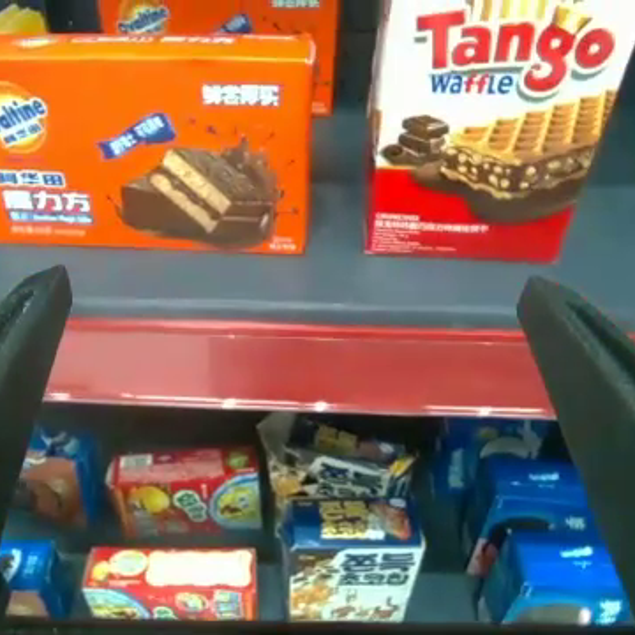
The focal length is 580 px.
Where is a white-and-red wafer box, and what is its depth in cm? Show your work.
Position in the image: (498, 69)
Opposite edges: (370, 127), (601, 130)
Size in pixels = √((601 - 370)² + (130 - 127)²) = 231 px
True size ≈ 10.1 cm
Distance from the camera = focal length · true size / size in pixels = 580 · 10.1 / 231 = 25.4 cm
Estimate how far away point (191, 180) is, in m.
0.284
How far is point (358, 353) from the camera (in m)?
0.267
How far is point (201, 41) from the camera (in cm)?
25.8
